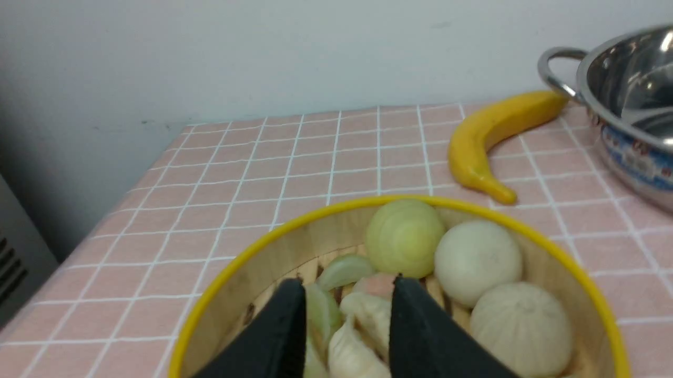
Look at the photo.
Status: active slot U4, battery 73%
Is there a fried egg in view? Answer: No, there isn't one.
Compared with the banana at pixel (489,137), is the point at pixel (475,259) closer to the camera? Reply YES or NO. Answer: YES.
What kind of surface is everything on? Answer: The things are on a pinkish surface with a grid of pale lines, like a tiled countertop.
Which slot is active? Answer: The active slot is U4.
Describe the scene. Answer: A round, yellow-rimmed container holding several pale, rounded food-like items sits on a pinkish tiled surface. Behind it are a banana and, at the right edge, a shiny metal vessel with a handle. Two dark gripper fingers reach up from the bottom of the view.
